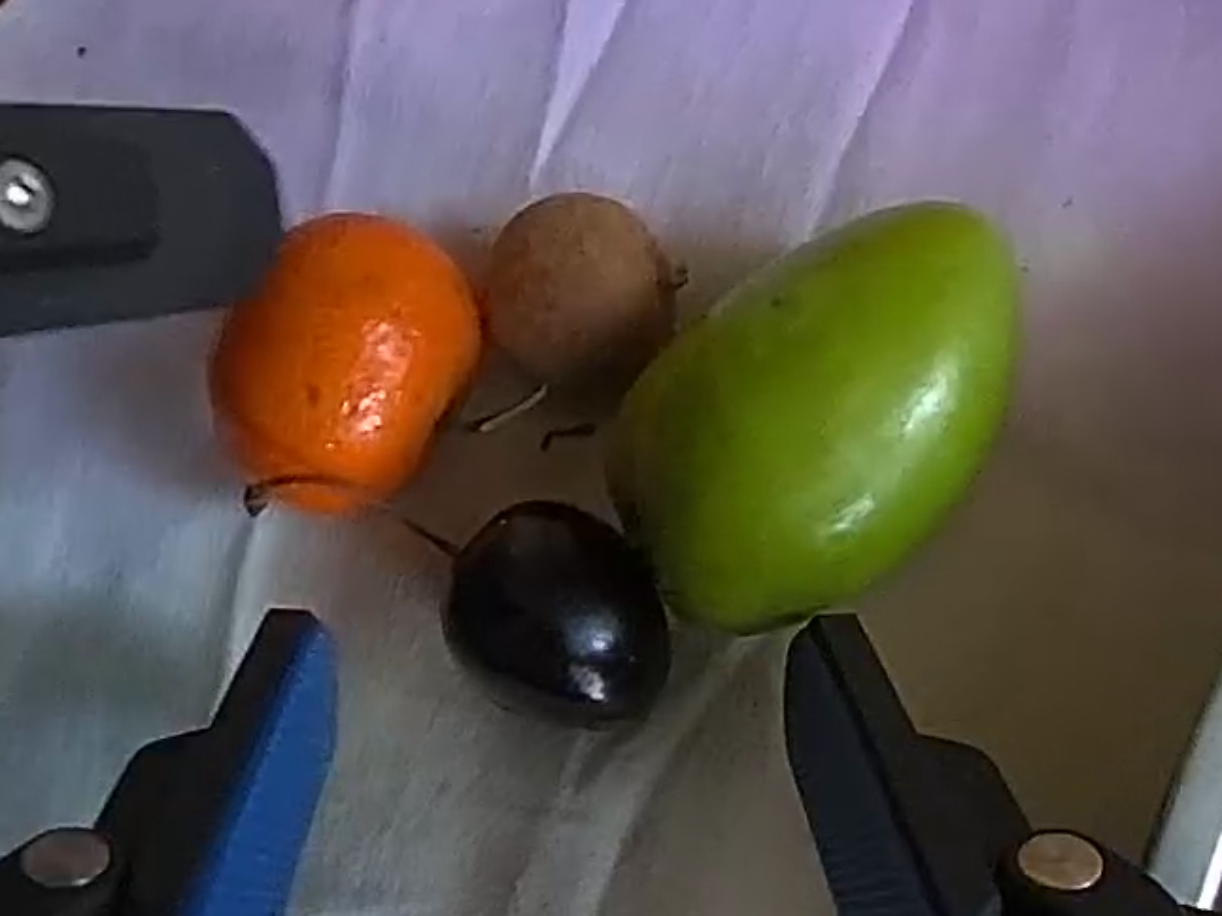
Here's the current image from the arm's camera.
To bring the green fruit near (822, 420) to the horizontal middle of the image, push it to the left.
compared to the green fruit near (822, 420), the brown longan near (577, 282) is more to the left in this shot.
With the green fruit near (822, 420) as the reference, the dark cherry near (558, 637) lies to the left in the picture.
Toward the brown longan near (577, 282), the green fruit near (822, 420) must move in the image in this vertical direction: up.
